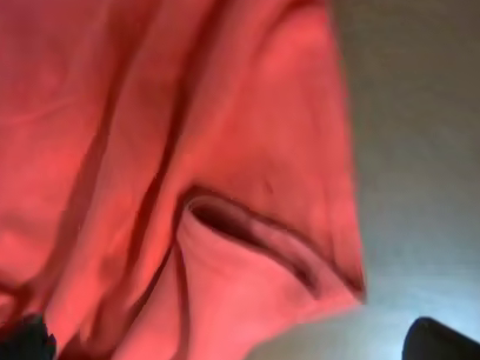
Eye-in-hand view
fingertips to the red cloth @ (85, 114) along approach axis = 13.8 cm
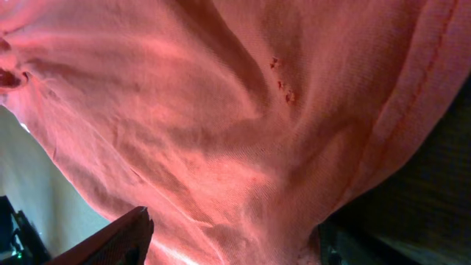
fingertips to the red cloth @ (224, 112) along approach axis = 3.4 cm
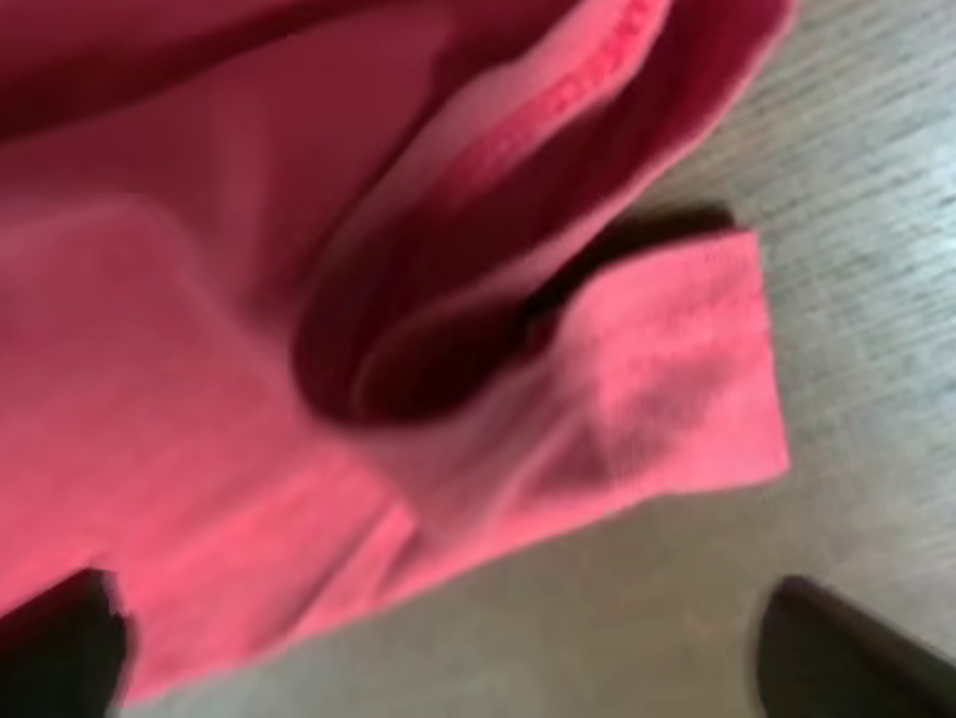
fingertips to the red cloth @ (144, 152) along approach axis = 2.1 cm
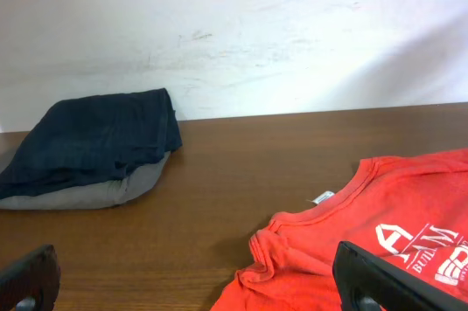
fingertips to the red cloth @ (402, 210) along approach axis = 19.9 cm
